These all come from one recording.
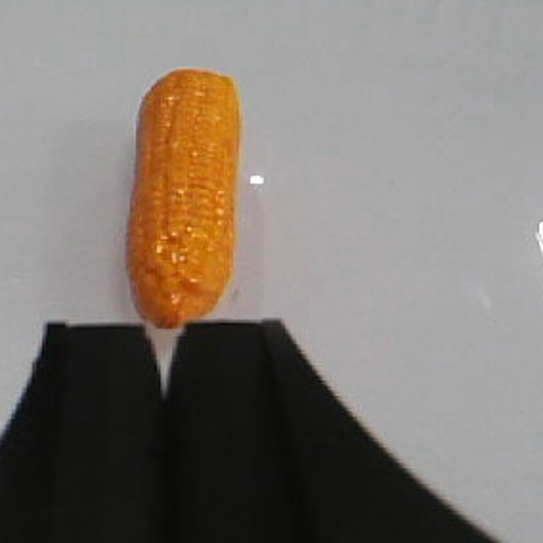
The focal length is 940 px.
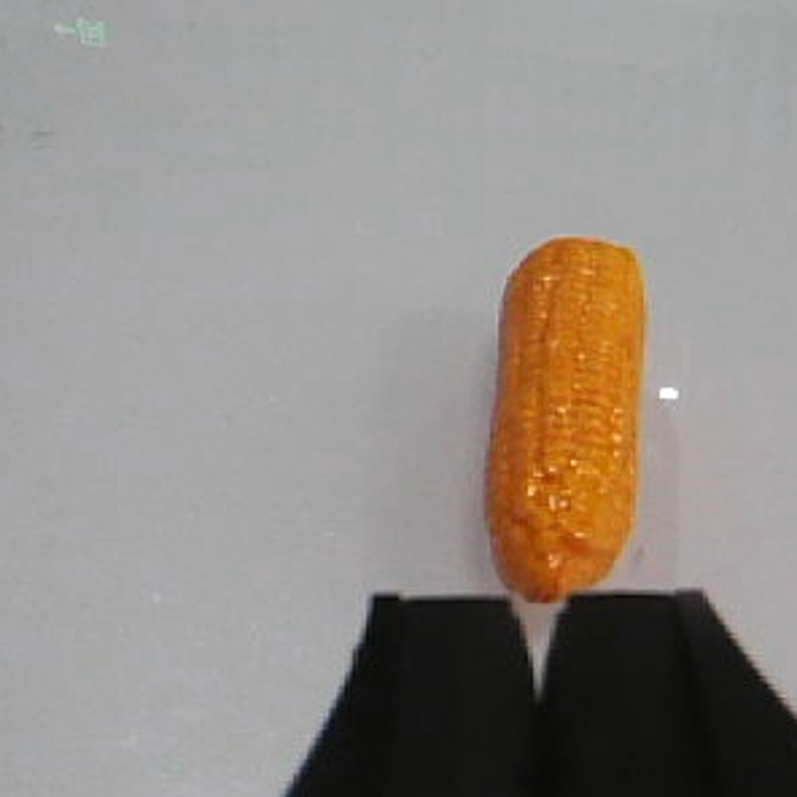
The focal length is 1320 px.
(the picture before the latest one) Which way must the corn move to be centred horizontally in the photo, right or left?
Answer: right
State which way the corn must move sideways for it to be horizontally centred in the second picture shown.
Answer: left
